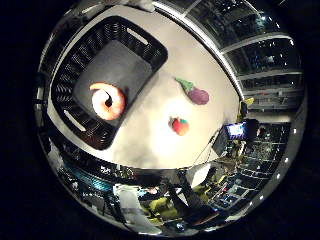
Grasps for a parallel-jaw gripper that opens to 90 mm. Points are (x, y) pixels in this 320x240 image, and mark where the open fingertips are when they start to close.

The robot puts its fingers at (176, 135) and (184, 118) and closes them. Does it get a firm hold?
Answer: Yes

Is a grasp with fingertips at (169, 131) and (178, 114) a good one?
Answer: No

